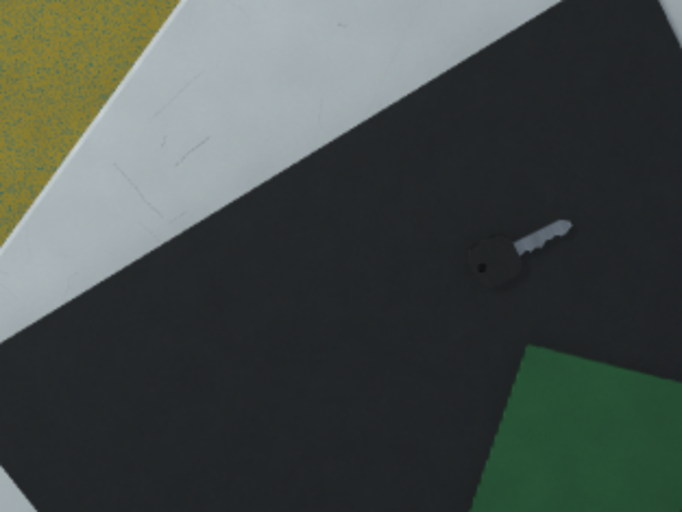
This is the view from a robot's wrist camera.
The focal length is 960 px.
Question: What's the camera's distance to the surface at 659,317 (inches)? Digits only.
Answer: 15.3

Question: I need the actual distance from the key at 508,253 to the tile at 593,458, not the on-screen one. Report lengths in inches. Digits only.
Answer: 3.9

Question: Depth of the surface at 434,164 from the viewer (inches)? Digits only.
Answer: 14.6

Question: When you look at this photo, can you tell me which of the two, the tile at 593,458 or the surface at 62,114, is positioned farther away from the camera that took it?
Answer: surface at 62,114

Question: Which is closer to where the photo was taken from, the surface at 9,205 or the surface at 469,364?
Answer: surface at 469,364

Question: Depth to the key at 508,253, please. Report lengths in inches. Digits only.
Answer: 14.9

Question: Camera-to-surface at 96,493 range (inches)? Digits only.
Answer: 15.9

